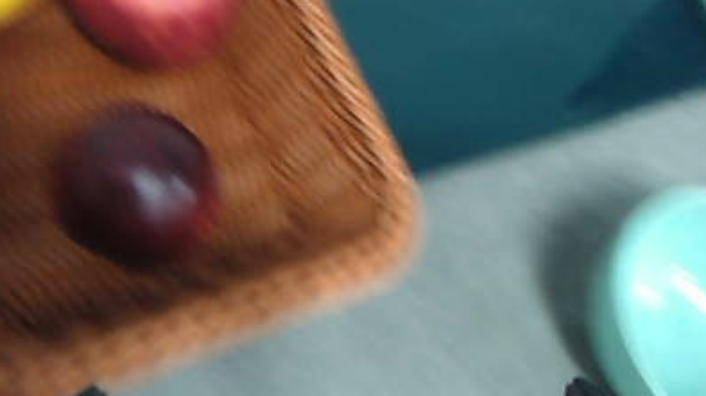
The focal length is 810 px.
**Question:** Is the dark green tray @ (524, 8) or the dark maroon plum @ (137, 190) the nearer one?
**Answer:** The dark maroon plum

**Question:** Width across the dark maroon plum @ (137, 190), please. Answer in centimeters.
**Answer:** 5.9cm

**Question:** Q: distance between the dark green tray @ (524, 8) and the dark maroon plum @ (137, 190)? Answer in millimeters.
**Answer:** 272mm

